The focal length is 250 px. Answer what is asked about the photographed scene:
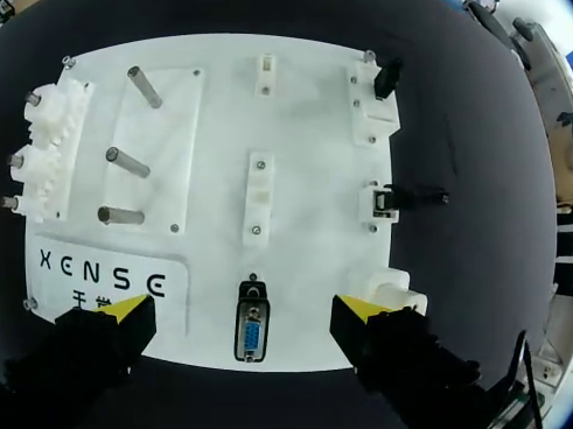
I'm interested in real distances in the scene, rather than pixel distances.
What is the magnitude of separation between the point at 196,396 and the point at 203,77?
0.792ft

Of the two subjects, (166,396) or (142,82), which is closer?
(142,82)

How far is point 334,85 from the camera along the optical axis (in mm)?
166

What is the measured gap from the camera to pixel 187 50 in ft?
0.50

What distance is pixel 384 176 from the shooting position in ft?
0.55

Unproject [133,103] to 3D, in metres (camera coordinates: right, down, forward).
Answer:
(-0.107, -0.081, 0.139)

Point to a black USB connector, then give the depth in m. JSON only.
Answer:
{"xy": [384, 77], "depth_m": 0.130}

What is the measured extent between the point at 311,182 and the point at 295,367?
130 millimetres

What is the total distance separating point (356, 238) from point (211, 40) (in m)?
0.19

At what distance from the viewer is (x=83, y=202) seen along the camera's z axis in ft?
0.44

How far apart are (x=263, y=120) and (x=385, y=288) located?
5.08 inches

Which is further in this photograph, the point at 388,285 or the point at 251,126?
the point at 251,126

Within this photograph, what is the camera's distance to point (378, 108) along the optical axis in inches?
5.83

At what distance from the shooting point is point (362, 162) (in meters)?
0.16

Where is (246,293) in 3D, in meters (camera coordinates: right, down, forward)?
(-0.020, 0.041, 0.122)

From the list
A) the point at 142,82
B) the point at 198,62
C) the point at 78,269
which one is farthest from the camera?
the point at 198,62

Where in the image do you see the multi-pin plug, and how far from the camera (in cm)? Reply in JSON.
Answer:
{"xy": [252, 331], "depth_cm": 10.4}

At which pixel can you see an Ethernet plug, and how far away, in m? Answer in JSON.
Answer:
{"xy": [383, 203], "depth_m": 0.139}

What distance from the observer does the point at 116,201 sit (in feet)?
0.44

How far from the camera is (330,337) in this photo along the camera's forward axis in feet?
0.51
